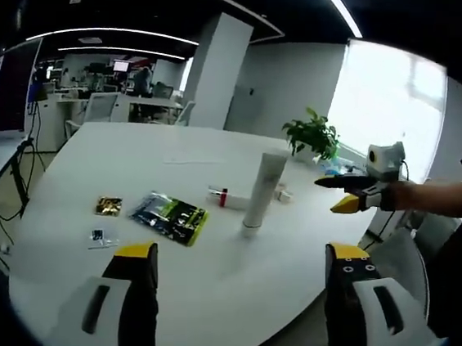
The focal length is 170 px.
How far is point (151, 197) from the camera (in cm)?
37.5
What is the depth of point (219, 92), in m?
2.941
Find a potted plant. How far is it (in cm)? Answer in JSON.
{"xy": [313, 134], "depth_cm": 101.5}
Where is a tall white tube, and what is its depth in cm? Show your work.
Location: (273, 164)
Edges: (252, 192), (272, 198)
Size in the image = sqrt((272 - 252)^2 + (198 - 192)^2) = 21 px
Physical size ≈ 4.0 cm
Depth = focal length * physical size / size in the image = 170 * 4.0 / 21 = 32.4 cm
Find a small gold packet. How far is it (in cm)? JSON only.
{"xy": [107, 206], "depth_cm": 28.8}
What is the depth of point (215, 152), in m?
0.813
